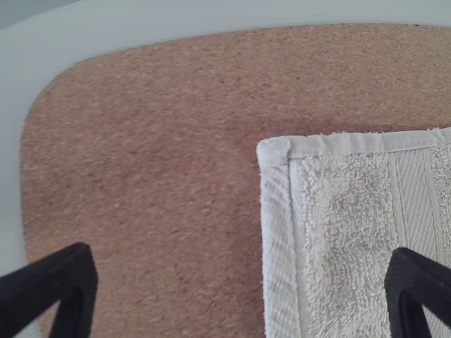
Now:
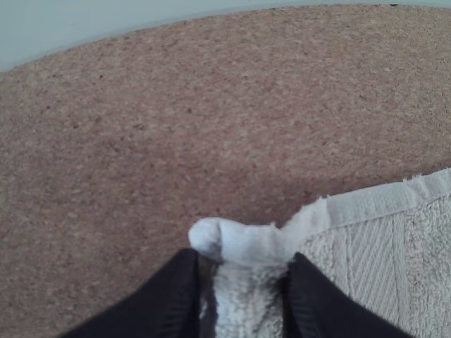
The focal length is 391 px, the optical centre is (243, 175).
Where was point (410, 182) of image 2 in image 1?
[431, 131]
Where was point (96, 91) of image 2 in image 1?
[236, 62]
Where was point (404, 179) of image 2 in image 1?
[428, 129]
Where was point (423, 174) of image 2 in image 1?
[440, 128]
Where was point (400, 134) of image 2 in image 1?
[423, 103]
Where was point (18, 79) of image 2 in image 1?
[174, 48]
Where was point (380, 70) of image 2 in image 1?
[409, 64]
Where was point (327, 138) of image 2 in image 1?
[379, 100]
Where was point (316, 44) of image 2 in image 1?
[370, 46]
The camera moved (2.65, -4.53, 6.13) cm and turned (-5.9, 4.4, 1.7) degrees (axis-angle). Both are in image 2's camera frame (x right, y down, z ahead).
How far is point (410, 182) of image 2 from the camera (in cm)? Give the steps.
Match in image 1: (431, 131)
Lens distortion: too large to triangulate
Estimated depth ≈ 11.7 cm
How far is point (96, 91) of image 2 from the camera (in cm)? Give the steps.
Match in image 1: (236, 62)
Lens distortion: too large to triangulate
Estimated depth ≈ 10.8 cm
